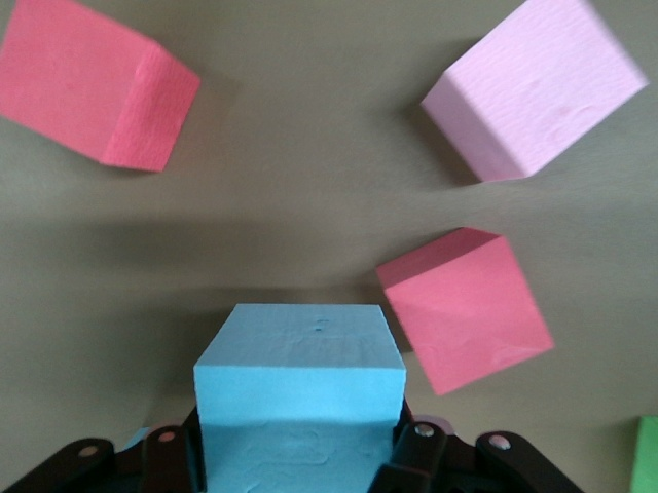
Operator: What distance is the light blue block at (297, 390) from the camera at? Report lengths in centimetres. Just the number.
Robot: 11.6
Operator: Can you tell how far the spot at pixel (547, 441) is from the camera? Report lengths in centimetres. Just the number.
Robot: 25.2
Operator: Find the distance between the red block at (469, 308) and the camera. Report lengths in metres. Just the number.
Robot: 0.184
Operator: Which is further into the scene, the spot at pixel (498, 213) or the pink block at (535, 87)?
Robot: spot at pixel (498, 213)
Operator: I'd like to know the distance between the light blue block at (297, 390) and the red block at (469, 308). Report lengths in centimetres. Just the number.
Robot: 10.2
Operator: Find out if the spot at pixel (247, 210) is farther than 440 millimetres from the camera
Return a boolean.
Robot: False
